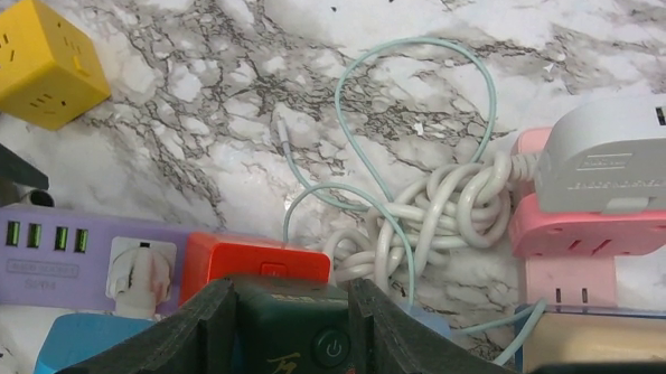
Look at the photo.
For horizontal centring in the image, the strip at [45, 258] has to move to the right.
Sideways direction for the pink socket at [588, 241] to reach alignment with the gripper, in image terms: left.
In this photo, the way the red socket at [258, 261] must go, left or right, to reach the pink socket at [588, 241] is right.
